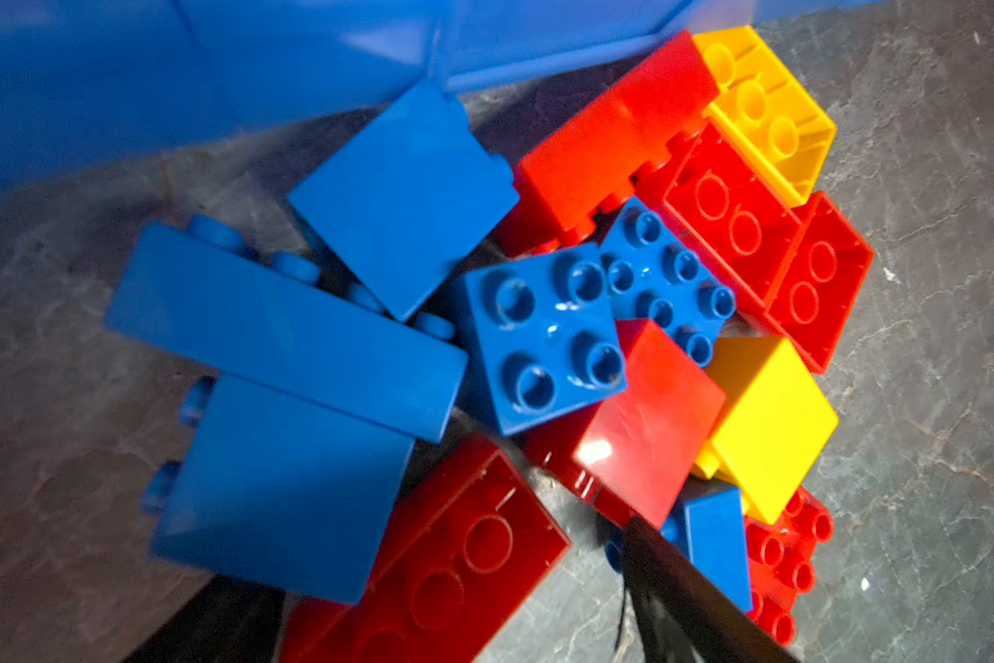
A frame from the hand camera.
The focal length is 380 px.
**So how far away from us is the long red brick at (446, 561) in this picture (cm)?**
approx. 9 centimetres

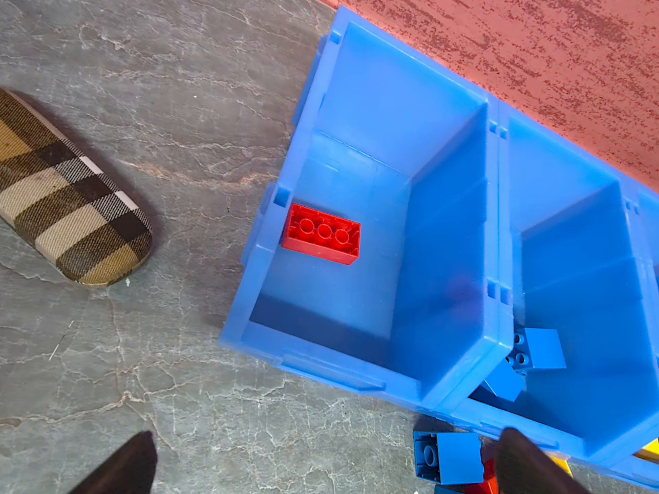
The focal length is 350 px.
**So how far away from us is the containers at (496, 202) in this picture (cm)?**
approx. 25 centimetres

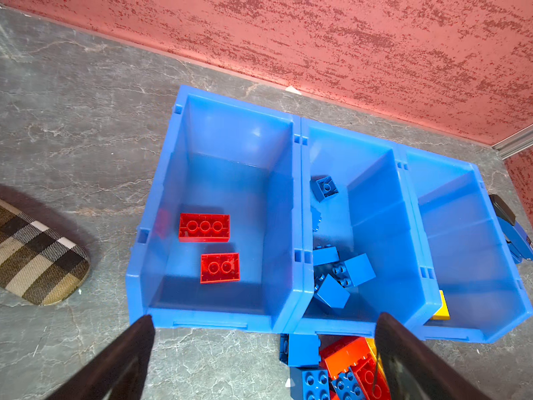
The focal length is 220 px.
**So how far away from us is the blue bricks at (345, 274) in this picture (cm)?**
approx. 31 centimetres

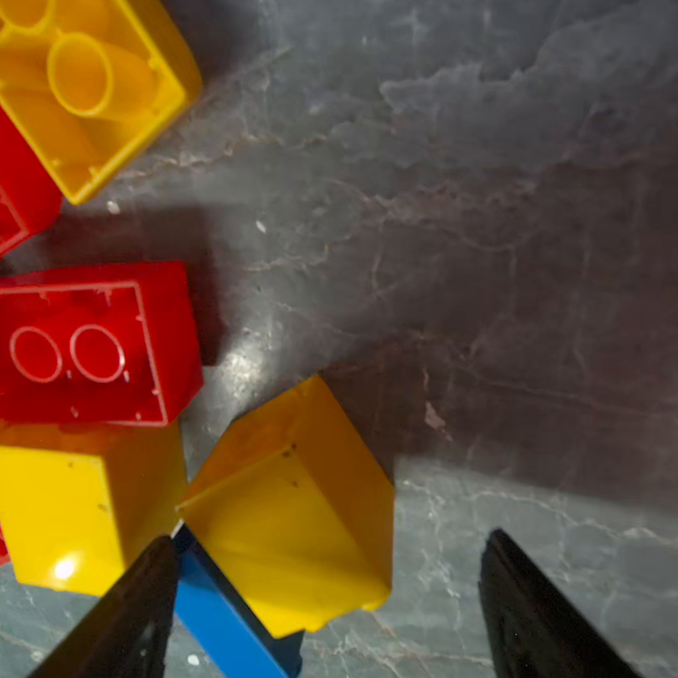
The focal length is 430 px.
**So how far away from us is the loose yellow brick at (290, 508) in this picture (cm)?**
approx. 9 centimetres

